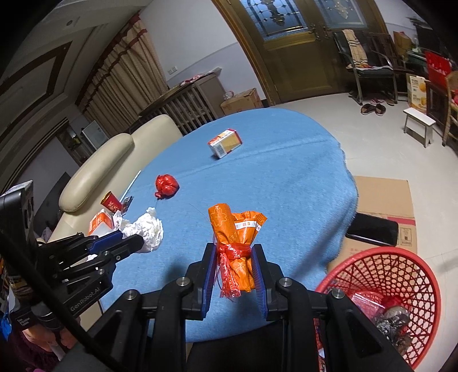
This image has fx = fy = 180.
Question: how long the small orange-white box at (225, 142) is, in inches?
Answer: 3.5 in

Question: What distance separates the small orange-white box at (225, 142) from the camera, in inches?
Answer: 18.4 in

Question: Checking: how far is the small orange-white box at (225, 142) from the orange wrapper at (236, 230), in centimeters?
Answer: 38.7 cm

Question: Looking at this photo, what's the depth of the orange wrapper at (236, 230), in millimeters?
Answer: 130 mm

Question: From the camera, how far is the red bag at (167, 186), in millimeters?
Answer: 455 mm

